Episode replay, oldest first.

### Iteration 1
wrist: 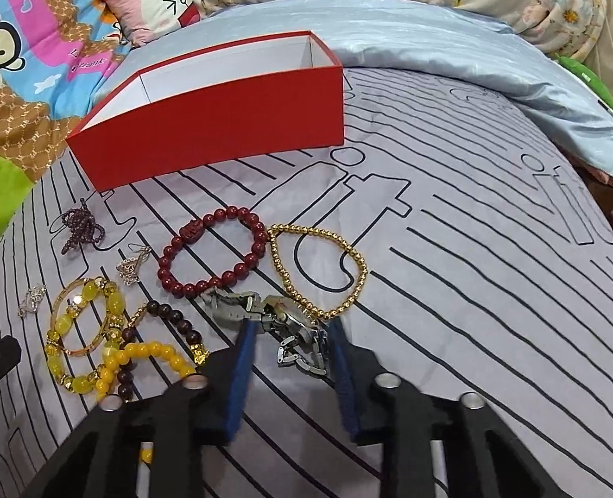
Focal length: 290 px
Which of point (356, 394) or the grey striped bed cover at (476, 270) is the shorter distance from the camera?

Point (356, 394).

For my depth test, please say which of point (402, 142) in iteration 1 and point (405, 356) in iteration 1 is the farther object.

Point (402, 142) in iteration 1.

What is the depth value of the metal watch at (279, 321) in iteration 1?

12.2 cm.


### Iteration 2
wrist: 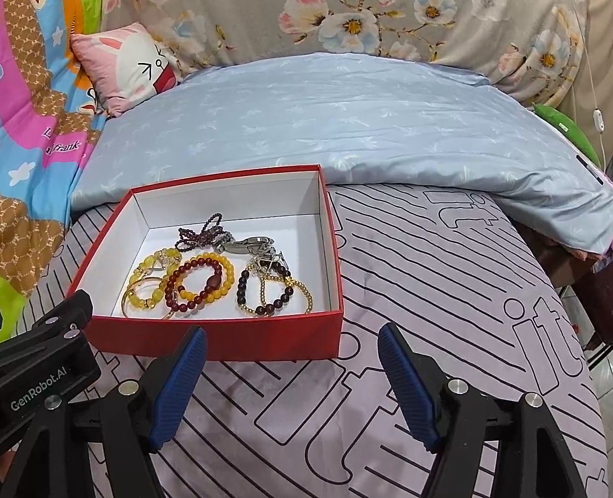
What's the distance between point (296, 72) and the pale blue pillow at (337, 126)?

48.5 cm.

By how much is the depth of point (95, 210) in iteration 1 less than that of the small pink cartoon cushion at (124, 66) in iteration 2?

42.5 cm.

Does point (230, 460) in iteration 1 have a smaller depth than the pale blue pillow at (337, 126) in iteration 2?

Yes.

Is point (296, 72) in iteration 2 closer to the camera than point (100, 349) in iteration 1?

No.

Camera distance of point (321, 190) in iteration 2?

28.4 cm.

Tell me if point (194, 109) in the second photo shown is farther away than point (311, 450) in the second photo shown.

Yes.

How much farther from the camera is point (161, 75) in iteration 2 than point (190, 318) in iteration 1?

64.1 cm.

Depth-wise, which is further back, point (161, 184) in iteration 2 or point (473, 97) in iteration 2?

Point (473, 97) in iteration 2.

